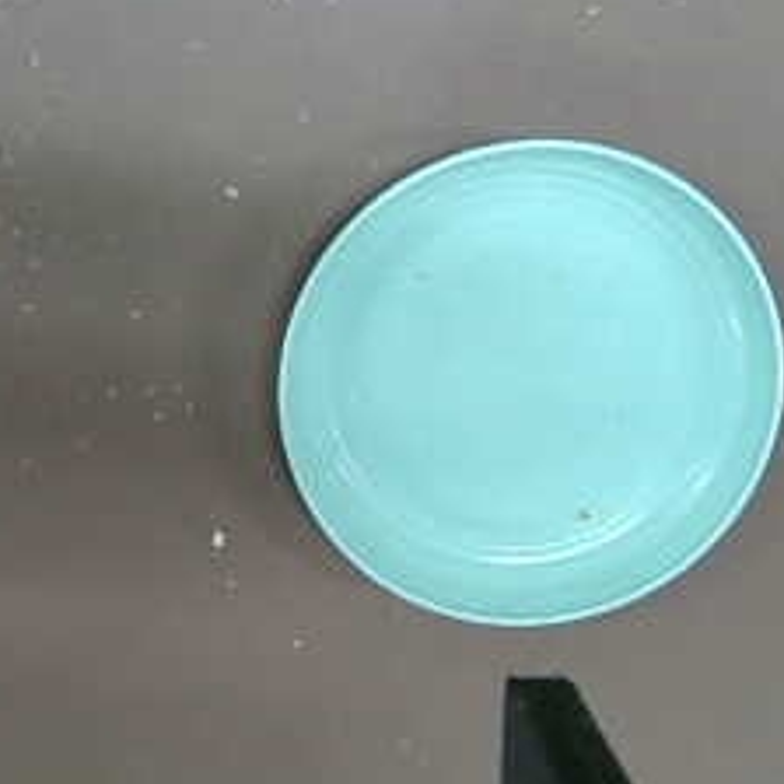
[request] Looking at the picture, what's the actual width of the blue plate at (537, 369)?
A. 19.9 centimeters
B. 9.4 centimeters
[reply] A. 19.9 centimeters
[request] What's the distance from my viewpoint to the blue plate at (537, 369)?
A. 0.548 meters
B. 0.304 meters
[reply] A. 0.548 meters
